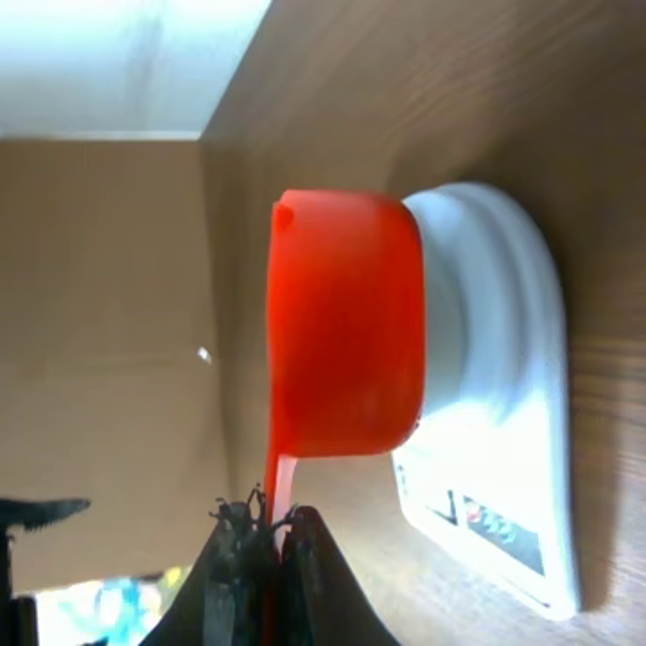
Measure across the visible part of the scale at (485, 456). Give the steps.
Actual size ≈ 22.1 cm
Edge pixels: (467, 183), (488, 577)
Apparent size = √((488 - 467)² + (577 - 183)²) = 395 px
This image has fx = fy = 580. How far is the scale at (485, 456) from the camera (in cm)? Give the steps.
Depth = focal length · actual size / apparent size = 580 · 22.1 / 395 = 32.5 cm
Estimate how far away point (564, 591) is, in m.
0.276
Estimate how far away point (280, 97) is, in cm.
65.6
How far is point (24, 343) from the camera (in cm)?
103.7
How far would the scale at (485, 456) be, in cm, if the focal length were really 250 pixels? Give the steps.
Depth = focal length · actual size / apparent size = 250 · 22.1 / 395 = 14.0 cm
